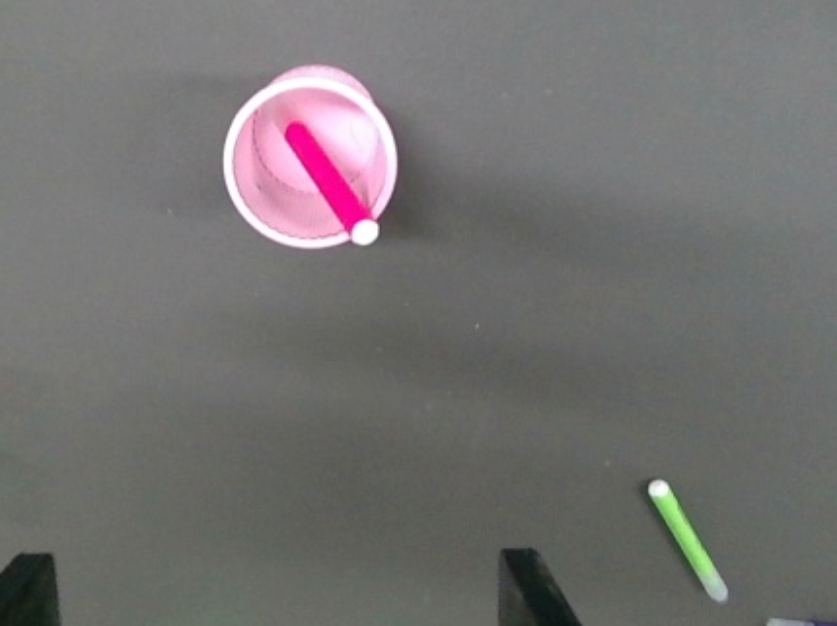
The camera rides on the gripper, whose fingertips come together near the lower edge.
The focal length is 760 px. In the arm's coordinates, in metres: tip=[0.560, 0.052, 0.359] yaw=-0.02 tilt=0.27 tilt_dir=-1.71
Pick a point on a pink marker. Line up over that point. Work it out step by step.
Pink marker: at (351, 210)
Where the gripper would land: (329, 219)
Gap right in the image ≈ 0.015 m
Gap up in the image ≈ 0.030 m
Image right, in the arm's axes = (cos(yaw), sin(yaw)) = (cos(-0.02), sin(-0.02)) = (1.000, -0.020)
Image up, in the arm's axes = (-sin(yaw), cos(yaw)) = (0.020, 1.000)
Move = gap right * image right + gap up * image up = 0.015 * (1.000, -0.020) + 0.030 * (0.020, 1.000) = (0.016, 0.030) m
Goal = tip + move = (0.560, 0.052) + (0.016, 0.030) = (0.576, 0.082) m
Distance to move = sqrt(0.016^2 + 0.030^2) = 0.034 m
Lined up before moving (within 0.02 m)? 0.034 >= 0.02, so no
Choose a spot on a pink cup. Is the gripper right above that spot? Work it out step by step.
Pink cup: at (291, 201)
Where the gripper would land: (329, 219)
Gap right in the image ≈ -0.021 m
Gap up in the image ≈ 0.020 m
Image right, in the arm's axes = (cos(yaw), sin(yaw)) = (cos(-0.02), sin(-0.02)) = (1.000, -0.020)
Image up, in the arm's axes = (-sin(yaw), cos(yaw)) = (0.020, 1.000)
Move = gap right * image right + gap up * image up = -0.021 * (1.000, -0.020) + 0.020 * (0.020, 1.000) = (-0.021, 0.020) m
Goal = tip + move = (0.560, 0.052) + (-0.021, 0.020) = (0.539, 0.072) m
Distance to move = sqrt((-0.021)^2 + 0.020^2) = 0.029 m
Lined up (within 0.02 m)? 0.029 >= 0.02, so no
